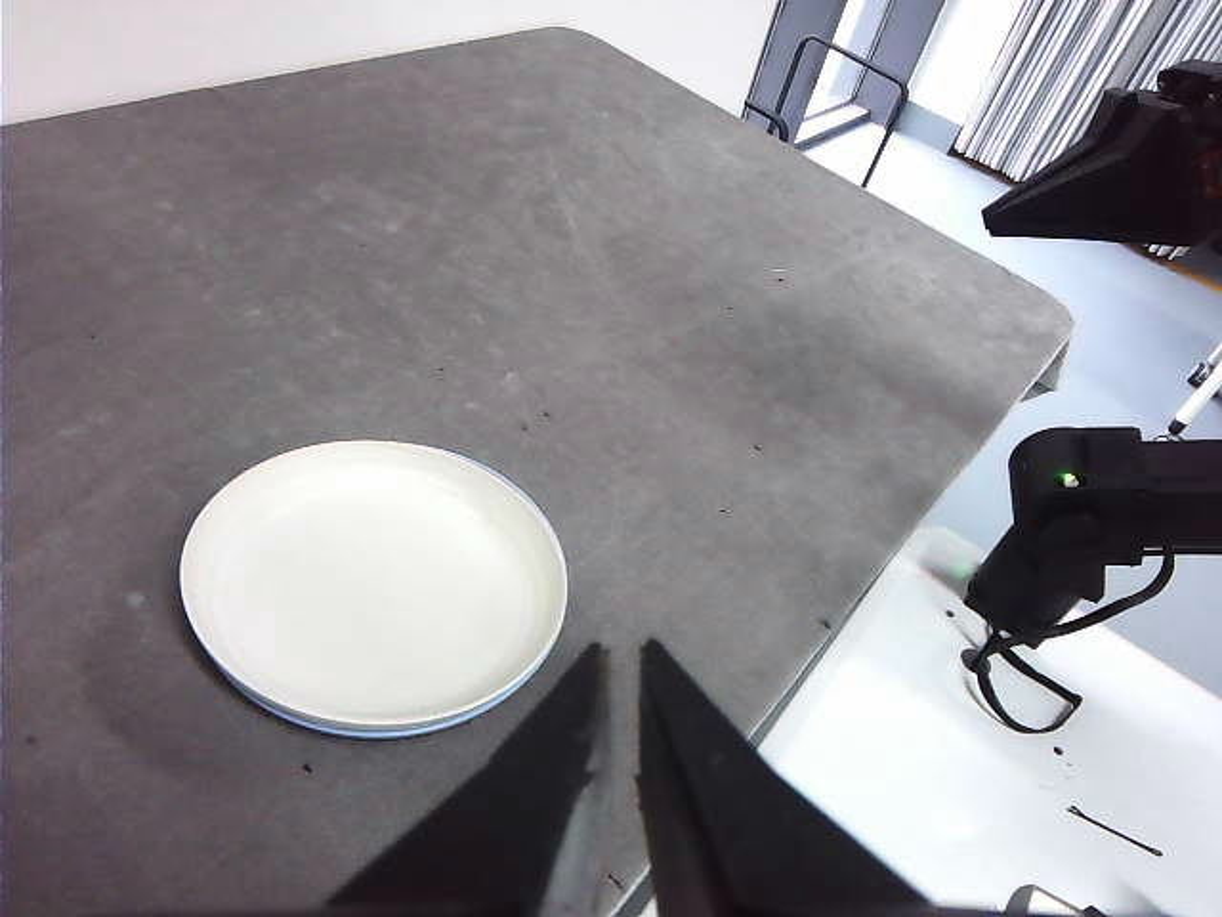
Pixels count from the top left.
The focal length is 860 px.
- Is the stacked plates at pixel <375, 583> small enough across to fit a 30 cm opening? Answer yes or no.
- yes
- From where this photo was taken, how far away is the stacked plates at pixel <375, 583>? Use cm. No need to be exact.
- 50 cm
